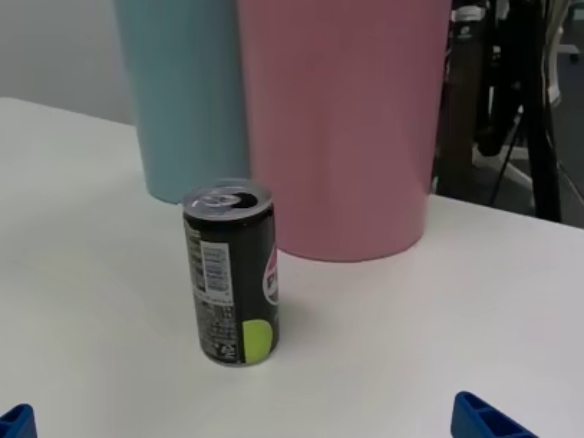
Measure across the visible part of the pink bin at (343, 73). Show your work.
Physical span ≈ 14.2 cm
Edges: (247, 107), (439, 95)
Span in the image = √((439 − 247)² + (107 − 95)²) = 192 px
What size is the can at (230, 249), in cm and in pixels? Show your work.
Physical span ≈ 11.3 cm
Edges: (225, 179), (240, 364)
Span in the image = √((240 − 225)² + (364 − 179)²) = 186 px
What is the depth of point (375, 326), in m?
0.374
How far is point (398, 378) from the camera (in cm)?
33.0
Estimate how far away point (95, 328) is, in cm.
39.3
